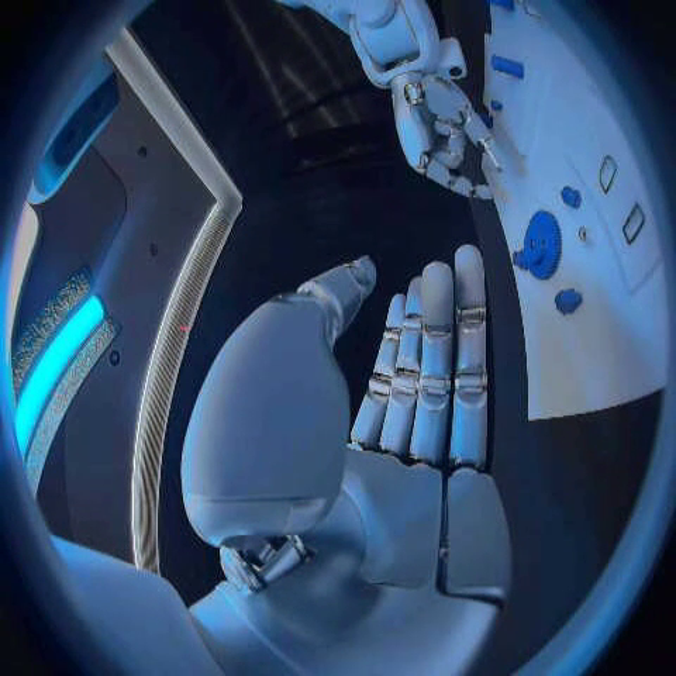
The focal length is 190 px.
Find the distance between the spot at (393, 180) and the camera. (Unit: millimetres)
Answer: About 856 mm from the camera.
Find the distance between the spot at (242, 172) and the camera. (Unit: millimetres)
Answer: About 1171 mm from the camera.
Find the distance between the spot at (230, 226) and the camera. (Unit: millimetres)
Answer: About 1175 mm from the camera.
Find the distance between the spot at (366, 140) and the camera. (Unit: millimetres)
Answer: About 968 mm from the camera.
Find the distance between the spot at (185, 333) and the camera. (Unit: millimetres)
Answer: About 913 mm from the camera.
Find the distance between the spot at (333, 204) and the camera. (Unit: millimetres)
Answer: About 923 mm from the camera.
